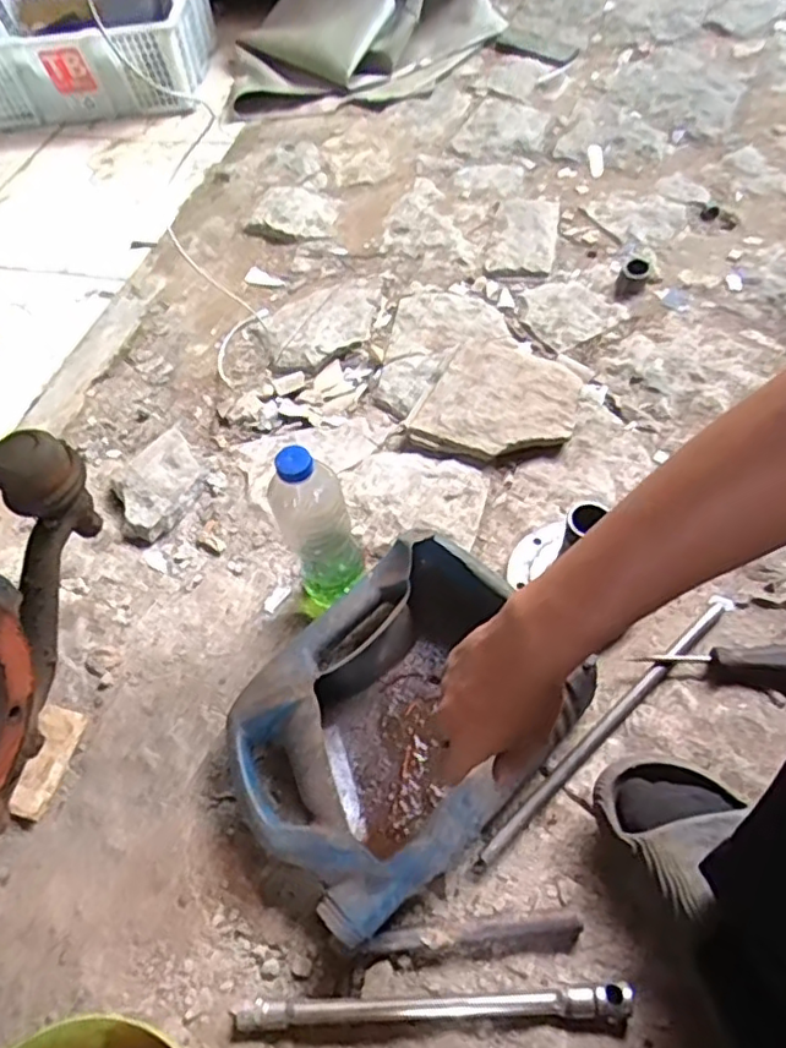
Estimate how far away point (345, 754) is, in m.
0.622
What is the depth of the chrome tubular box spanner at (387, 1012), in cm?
56.9
